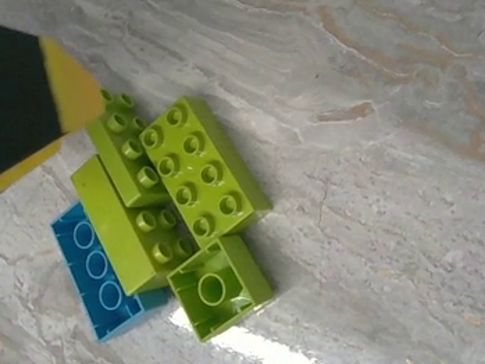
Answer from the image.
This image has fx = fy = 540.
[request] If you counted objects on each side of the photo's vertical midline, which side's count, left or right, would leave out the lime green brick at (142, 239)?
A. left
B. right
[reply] B
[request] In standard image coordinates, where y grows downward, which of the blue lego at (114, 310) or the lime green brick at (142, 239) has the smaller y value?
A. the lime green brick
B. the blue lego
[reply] A
